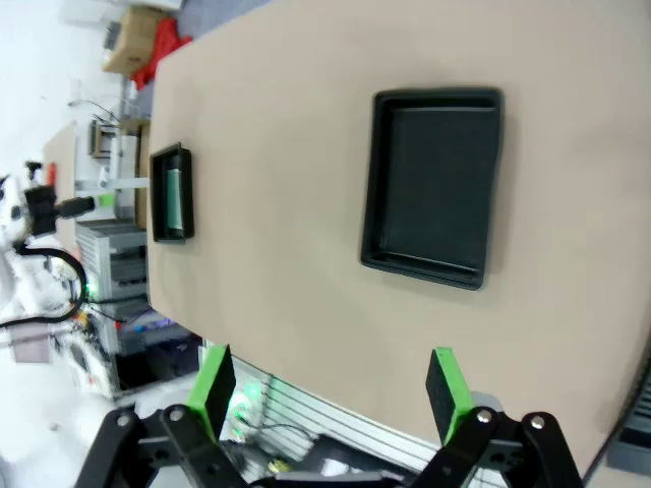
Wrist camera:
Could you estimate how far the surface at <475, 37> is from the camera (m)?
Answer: Maybe 0.309 m.
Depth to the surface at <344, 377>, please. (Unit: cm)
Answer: Estimated at 46.8 cm.
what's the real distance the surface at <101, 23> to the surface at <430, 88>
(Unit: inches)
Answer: About 138.4 in apart.
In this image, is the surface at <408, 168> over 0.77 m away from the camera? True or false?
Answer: false
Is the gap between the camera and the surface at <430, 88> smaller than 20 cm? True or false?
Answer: false
